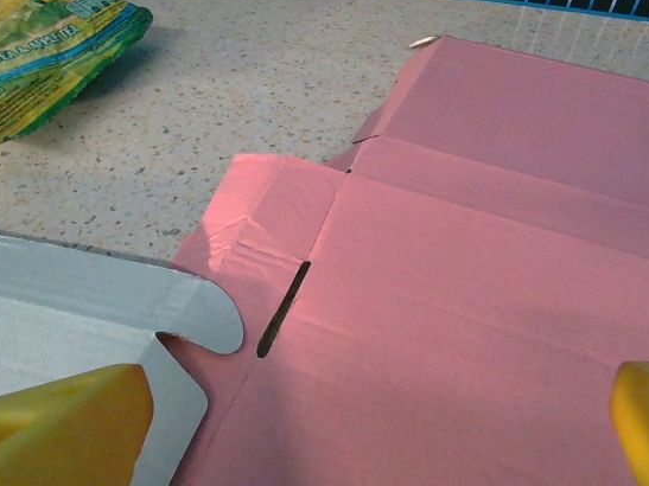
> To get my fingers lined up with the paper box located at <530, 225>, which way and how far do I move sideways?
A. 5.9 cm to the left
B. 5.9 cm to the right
B
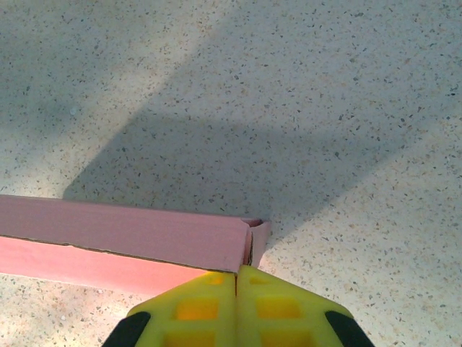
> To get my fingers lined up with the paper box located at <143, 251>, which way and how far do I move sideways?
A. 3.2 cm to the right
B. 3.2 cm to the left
B
